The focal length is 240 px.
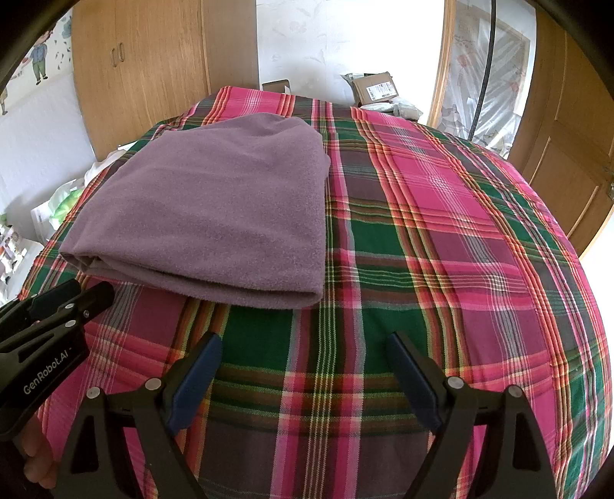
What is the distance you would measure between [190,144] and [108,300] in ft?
0.482

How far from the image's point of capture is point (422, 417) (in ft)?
0.222

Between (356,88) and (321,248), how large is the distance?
1153mm

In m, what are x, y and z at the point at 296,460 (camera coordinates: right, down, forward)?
(-0.004, 0.085, 0.080)

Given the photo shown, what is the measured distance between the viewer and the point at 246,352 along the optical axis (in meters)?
0.113

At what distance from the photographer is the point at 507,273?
14.7 cm

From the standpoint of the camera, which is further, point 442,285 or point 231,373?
point 442,285

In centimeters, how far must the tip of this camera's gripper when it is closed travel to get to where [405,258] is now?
8.5

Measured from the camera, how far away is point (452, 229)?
0.580ft

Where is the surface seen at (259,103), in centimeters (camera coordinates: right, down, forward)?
(-9.0, -33.0, 38.0)

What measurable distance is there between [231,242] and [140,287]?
8.4cm

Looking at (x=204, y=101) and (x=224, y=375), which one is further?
(x=204, y=101)

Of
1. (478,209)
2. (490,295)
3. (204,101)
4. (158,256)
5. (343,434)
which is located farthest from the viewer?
(204,101)

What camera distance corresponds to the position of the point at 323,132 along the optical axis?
302 millimetres

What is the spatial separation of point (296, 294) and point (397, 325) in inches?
2.33

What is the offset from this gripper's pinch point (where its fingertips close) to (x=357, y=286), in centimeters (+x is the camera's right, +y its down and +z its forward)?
(3.0, -2.6, 1.0)

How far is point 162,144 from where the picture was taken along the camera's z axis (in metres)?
0.172

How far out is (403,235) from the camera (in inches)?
6.64

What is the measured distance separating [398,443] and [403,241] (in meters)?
0.134

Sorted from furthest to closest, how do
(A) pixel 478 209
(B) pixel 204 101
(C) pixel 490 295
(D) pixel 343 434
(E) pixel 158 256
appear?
(B) pixel 204 101, (A) pixel 478 209, (C) pixel 490 295, (E) pixel 158 256, (D) pixel 343 434

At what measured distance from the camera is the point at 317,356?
0.113m

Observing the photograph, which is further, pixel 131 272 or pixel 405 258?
pixel 405 258

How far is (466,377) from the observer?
0.100 metres

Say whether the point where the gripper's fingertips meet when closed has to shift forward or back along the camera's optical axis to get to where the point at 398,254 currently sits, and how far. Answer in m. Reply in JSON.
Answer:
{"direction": "forward", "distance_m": 0.027}

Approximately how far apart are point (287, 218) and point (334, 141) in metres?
0.215

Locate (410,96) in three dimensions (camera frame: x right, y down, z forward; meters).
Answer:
(0.560, -0.919, 0.911)

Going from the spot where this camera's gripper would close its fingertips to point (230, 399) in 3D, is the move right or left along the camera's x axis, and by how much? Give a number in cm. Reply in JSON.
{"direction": "left", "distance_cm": 3.7}
